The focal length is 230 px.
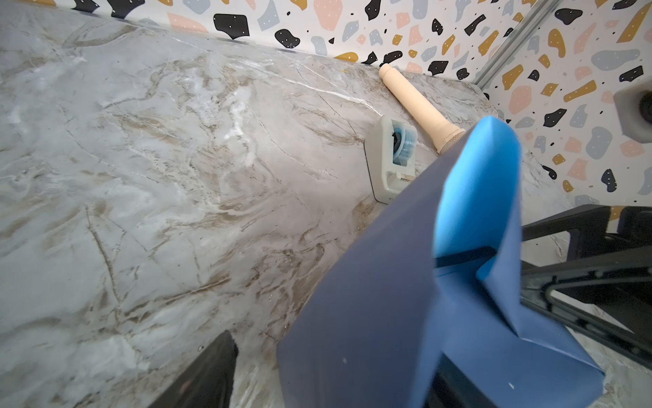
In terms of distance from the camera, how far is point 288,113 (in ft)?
1.11

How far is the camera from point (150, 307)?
183 mm

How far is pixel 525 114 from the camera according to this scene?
585 mm

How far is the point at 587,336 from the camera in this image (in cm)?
11.4

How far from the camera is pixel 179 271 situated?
7.93 inches

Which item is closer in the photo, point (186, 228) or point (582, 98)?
point (186, 228)

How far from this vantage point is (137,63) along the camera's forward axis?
298mm

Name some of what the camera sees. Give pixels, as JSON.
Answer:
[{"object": "gift box", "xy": [462, 257]}]

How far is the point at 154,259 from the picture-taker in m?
0.20

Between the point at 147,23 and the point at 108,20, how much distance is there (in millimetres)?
59

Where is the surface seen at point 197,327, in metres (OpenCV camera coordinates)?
(-0.101, 0.085, 0.186)

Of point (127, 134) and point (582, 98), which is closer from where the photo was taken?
point (127, 134)

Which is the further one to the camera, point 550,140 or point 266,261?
point 550,140

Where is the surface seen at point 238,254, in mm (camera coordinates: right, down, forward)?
(-81, 35, 223)

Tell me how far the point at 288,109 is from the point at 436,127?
25.4 cm

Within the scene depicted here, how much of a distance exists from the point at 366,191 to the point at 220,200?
0.606ft

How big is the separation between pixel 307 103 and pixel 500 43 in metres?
0.59

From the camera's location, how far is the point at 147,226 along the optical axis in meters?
0.21
